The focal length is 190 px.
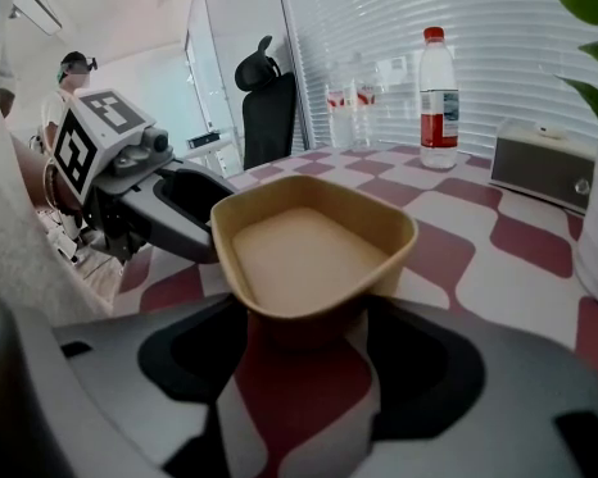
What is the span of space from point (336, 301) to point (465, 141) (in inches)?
18.28

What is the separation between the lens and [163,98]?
7.579 ft

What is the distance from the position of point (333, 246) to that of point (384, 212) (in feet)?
0.147

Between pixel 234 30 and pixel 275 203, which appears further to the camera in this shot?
pixel 234 30

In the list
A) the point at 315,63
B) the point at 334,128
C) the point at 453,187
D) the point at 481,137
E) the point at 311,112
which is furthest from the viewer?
the point at 311,112

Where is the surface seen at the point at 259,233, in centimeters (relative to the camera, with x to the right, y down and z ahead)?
(-4.1, -0.5, 20.1)

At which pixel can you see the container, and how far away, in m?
(307, 250), 0.144 m

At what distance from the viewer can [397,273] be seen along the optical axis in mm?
95

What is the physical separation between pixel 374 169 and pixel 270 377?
32.2 cm

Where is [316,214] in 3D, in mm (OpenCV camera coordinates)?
(19, -26, 208)

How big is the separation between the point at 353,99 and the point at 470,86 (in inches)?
9.95

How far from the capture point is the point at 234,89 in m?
1.114

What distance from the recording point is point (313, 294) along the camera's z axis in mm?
120

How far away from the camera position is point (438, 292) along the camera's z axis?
0.365 ft

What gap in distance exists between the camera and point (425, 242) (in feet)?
0.491

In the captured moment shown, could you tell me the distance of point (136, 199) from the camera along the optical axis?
0.358 ft

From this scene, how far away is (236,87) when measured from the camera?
107.8cm
